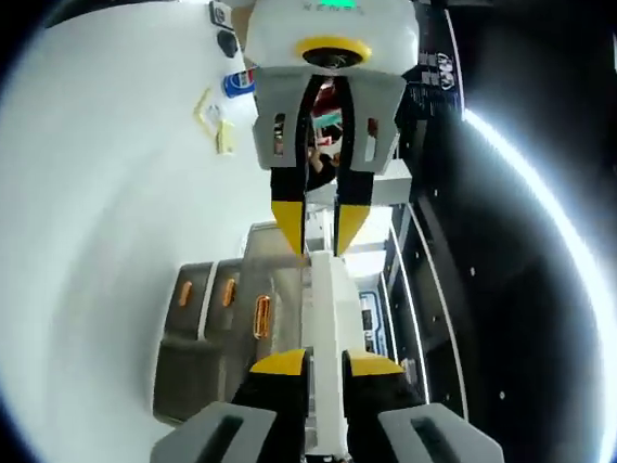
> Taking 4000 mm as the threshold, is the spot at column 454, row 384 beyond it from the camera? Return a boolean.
false
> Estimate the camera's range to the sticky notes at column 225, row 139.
462 mm
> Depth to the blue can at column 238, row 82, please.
447 mm
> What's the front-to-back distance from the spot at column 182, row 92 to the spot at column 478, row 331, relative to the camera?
1807 mm
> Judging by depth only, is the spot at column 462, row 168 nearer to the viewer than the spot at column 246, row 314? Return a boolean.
false
